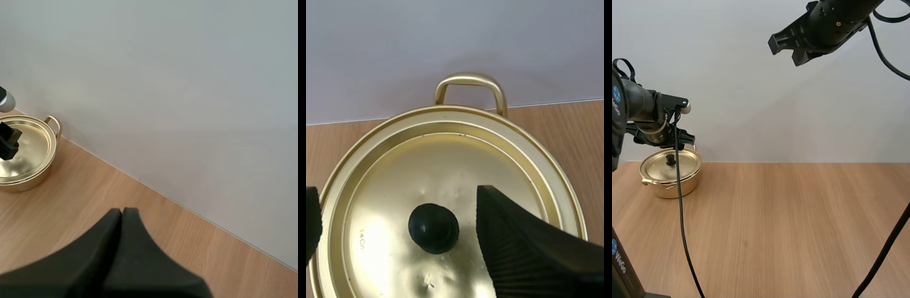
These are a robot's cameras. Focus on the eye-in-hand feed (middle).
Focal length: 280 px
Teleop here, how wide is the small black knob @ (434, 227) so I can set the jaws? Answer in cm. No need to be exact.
3
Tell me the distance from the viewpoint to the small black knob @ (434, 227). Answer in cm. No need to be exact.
15
